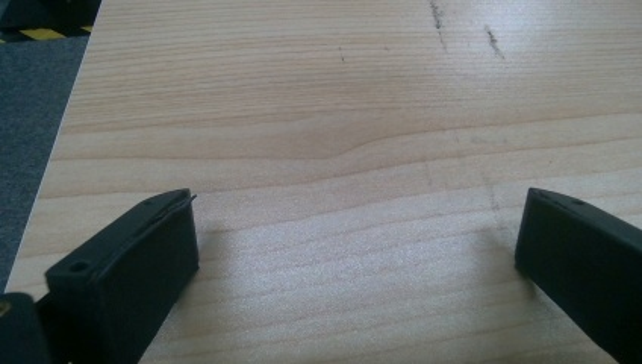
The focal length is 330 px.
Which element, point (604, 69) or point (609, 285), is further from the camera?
point (604, 69)

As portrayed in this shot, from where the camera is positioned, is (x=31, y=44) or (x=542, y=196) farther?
(x=31, y=44)

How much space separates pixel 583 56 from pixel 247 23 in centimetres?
14.4

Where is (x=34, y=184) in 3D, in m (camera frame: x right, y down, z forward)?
(-0.766, 0.006, 0.869)

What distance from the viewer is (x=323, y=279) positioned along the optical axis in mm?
100

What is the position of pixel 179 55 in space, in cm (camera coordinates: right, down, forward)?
(-6.0, -5.3, 13.8)

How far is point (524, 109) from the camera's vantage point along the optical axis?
126 millimetres

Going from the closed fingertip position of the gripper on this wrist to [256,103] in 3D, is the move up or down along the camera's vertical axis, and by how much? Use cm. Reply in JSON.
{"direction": "up", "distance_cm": 3.8}

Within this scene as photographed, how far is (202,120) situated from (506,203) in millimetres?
113

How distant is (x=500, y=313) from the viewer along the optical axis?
9.6cm

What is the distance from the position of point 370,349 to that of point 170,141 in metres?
0.10

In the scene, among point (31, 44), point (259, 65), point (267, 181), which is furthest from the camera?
point (31, 44)

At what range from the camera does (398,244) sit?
4.13 inches

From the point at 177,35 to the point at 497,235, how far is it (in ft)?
0.49

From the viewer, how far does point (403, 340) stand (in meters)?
0.09

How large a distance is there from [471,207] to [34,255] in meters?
0.14

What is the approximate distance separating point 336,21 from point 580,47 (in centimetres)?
10.5

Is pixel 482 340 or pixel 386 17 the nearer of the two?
pixel 482 340

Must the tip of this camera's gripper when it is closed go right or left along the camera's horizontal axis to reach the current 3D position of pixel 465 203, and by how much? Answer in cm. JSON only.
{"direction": "right", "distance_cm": 3.9}

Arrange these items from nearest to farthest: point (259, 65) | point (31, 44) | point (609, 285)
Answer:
point (609, 285) → point (259, 65) → point (31, 44)

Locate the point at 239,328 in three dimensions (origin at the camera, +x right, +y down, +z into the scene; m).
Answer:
(-0.023, 0.042, 0.094)

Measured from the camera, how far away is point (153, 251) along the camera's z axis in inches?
2.63

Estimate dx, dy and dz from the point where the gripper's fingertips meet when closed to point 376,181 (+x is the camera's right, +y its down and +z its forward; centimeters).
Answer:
(0.9, -0.8, 0.1)

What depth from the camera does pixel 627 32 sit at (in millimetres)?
142

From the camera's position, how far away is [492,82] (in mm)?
131

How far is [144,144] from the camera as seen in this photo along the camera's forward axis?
12.0 centimetres

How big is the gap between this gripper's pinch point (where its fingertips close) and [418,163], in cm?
2.9
